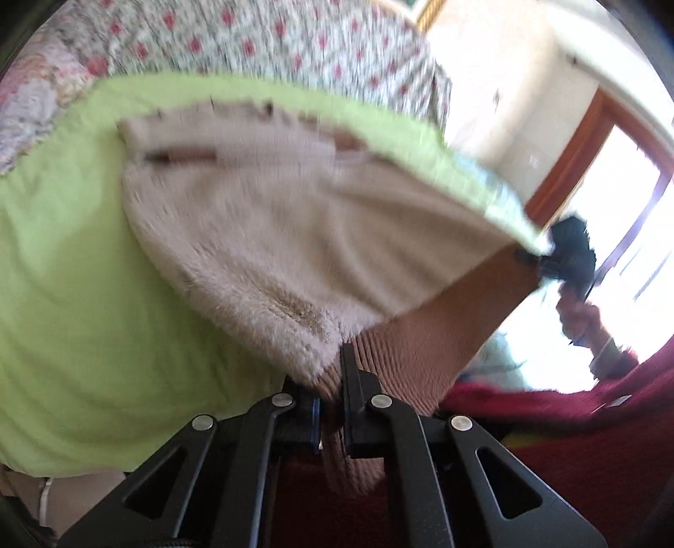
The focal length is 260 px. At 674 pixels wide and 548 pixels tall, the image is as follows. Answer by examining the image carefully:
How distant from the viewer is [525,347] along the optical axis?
0.96 meters

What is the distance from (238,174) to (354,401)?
1.002 ft

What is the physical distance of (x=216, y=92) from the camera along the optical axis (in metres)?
0.44

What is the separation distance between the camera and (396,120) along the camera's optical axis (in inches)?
30.75

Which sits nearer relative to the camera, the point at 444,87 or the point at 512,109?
the point at 444,87

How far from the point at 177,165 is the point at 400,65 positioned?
2.961 ft

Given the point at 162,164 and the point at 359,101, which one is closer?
the point at 162,164

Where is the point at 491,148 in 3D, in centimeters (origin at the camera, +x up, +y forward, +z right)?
(111.9, 167.2, 132.2)

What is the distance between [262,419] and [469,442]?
64 mm

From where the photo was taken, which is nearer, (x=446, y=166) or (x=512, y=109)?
(x=446, y=166)

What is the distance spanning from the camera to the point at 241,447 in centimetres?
5.8

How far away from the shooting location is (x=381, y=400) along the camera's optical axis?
0.270 feet

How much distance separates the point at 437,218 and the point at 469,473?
34.1 centimetres

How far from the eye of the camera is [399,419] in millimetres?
72

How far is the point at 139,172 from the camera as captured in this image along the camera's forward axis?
0.749 feet

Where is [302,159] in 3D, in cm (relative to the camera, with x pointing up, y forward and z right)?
(19.8, 39.0, -5.1)

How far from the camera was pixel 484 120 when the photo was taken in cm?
138.0
